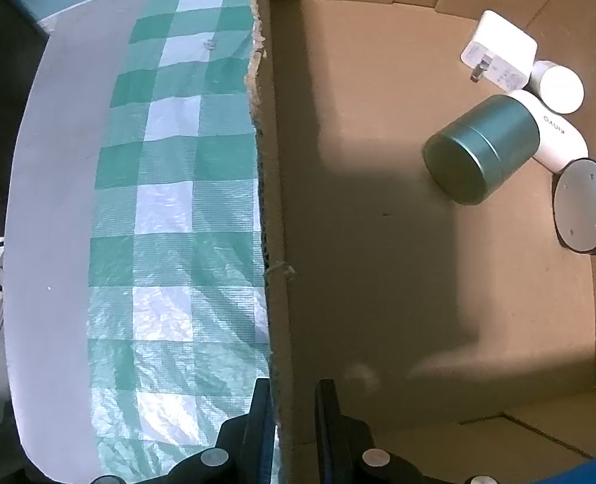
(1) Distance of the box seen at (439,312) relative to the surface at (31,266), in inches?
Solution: About 9.9 inches
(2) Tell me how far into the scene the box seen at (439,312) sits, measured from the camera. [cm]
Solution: About 18.2 centimeters
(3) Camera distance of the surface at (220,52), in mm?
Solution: About 211 millimeters
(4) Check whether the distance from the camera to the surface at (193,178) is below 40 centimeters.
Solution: Yes
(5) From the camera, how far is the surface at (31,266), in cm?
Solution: About 18.3 centimeters
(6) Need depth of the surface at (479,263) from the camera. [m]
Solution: About 0.188 meters
